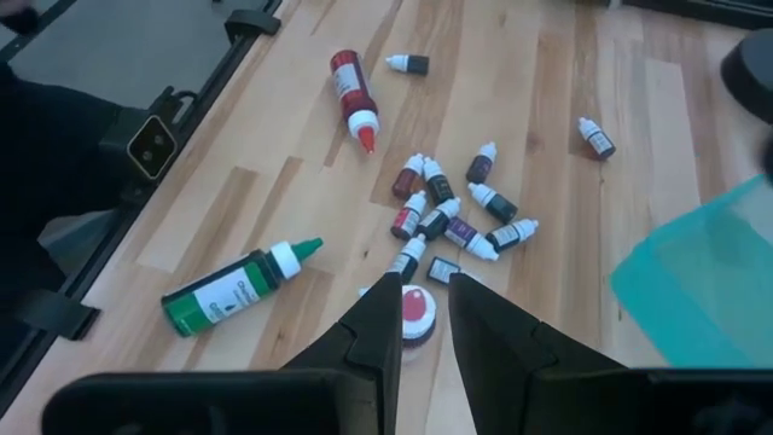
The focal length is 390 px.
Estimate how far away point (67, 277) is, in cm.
30.8
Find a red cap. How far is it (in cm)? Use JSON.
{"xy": [366, 134], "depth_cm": 36.4}
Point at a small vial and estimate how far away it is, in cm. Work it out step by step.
Position in the image: (492, 201)
Opposite edges: (469, 184), (512, 217)
Size in pixels = √((512 − 469)² + (217 − 184)²) = 54 px
True size ≈ 4.8 cm
Depth = focal length × true size ÷ size in pixels = 390 × 4.8 ÷ 54 = 34.7 cm
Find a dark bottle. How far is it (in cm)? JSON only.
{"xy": [436, 179], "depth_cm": 35.2}
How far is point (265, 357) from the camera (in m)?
0.287
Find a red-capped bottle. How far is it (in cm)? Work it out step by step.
Position in the image: (353, 88)
Opposite edges: (342, 106), (371, 96)
Size in pixels = √((371 − 342)² + (106 − 96)²) = 31 px
True size ≈ 3.0 cm
Depth = focal length × true size ÷ size in pixels = 390 × 3.0 ÷ 31 = 37.7 cm
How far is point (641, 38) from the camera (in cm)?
49.7
